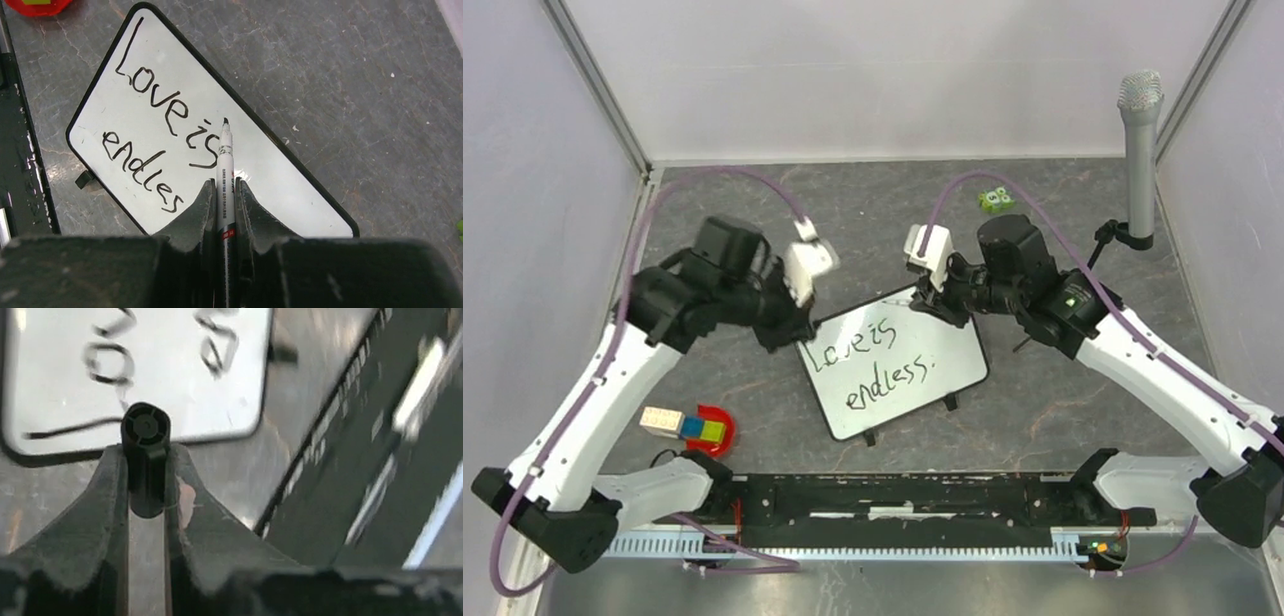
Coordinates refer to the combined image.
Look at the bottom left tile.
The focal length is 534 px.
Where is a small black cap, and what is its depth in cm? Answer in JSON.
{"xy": [146, 442], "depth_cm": 12.9}
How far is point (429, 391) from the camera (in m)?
0.411
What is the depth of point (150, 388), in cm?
29.2
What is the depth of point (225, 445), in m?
0.402
